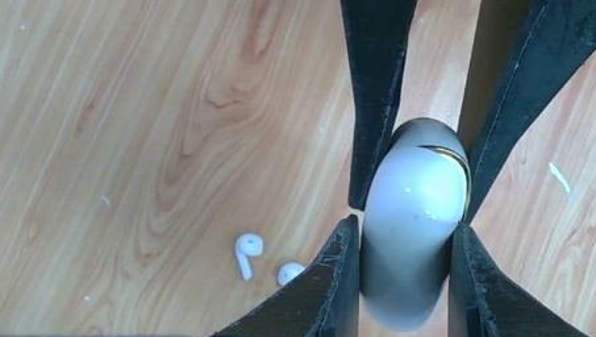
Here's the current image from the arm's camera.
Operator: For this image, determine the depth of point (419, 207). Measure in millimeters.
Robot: 125mm
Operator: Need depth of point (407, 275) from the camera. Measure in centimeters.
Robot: 13.0cm
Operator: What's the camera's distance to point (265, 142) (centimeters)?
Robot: 41.1cm
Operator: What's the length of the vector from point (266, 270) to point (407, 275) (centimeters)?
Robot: 28.5cm
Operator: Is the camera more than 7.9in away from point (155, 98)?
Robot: yes
